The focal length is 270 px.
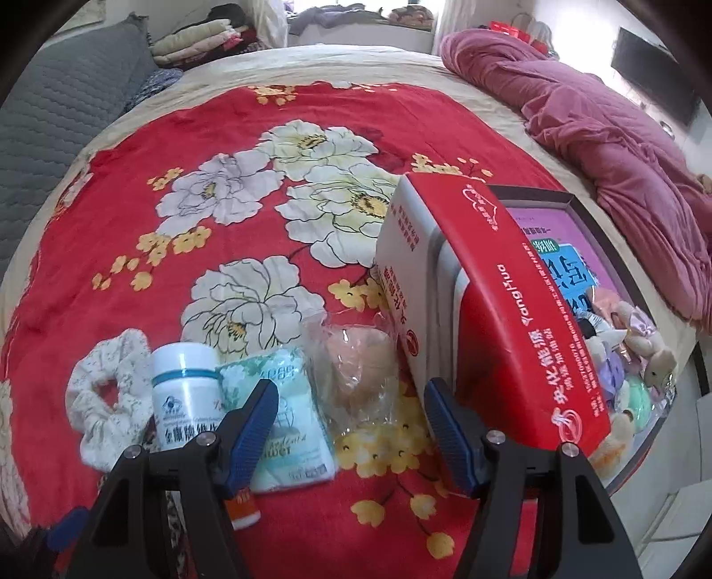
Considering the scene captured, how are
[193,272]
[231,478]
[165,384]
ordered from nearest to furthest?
[231,478], [165,384], [193,272]

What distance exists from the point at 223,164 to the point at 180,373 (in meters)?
0.284

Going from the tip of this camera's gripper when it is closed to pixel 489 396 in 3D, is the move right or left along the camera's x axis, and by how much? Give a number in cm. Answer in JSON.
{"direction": "right", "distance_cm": 5.5}

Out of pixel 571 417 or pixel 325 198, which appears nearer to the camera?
pixel 571 417

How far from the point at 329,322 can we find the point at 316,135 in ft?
0.927

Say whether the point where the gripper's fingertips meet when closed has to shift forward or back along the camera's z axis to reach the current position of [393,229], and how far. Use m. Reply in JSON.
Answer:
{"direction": "forward", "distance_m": 0.030}

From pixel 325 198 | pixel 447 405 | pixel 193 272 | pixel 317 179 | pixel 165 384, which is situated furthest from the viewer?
pixel 317 179

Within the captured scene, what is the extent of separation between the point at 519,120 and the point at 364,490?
0.854 m

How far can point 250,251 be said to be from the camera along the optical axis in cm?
20.8

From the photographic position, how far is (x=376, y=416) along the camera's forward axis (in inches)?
6.16

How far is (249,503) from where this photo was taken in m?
0.111

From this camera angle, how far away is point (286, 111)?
35.8cm

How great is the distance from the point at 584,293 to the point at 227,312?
0.338m

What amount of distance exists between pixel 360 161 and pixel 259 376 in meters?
0.269

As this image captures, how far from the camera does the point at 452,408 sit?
93 mm

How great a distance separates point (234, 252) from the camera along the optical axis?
0.683ft

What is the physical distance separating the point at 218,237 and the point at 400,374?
0.625 feet

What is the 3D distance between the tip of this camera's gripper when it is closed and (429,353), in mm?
43

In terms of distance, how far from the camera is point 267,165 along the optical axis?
28.1 centimetres

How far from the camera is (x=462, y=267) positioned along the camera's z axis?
112 millimetres

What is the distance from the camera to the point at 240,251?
0.683 ft

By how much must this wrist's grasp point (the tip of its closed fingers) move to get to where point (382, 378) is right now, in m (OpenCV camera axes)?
(0.015, 0.000, 0.016)

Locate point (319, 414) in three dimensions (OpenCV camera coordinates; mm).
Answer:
(-18, 55, 138)

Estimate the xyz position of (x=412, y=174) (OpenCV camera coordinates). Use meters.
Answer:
(0.035, -0.080, 0.142)

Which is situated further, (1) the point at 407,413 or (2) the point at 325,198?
(2) the point at 325,198

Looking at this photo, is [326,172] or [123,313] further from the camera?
[326,172]

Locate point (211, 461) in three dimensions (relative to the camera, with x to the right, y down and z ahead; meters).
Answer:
(-0.043, 0.046, 0.066)
